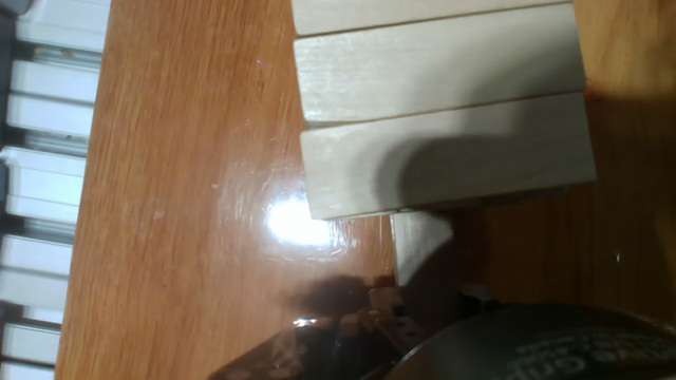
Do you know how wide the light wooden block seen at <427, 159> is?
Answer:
approximately 2 cm
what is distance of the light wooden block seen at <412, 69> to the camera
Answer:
approximately 13 cm
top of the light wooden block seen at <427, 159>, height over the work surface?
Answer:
approximately 12 cm
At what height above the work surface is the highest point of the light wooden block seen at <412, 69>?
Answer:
approximately 12 cm
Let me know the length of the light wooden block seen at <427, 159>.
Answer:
approximately 7 cm
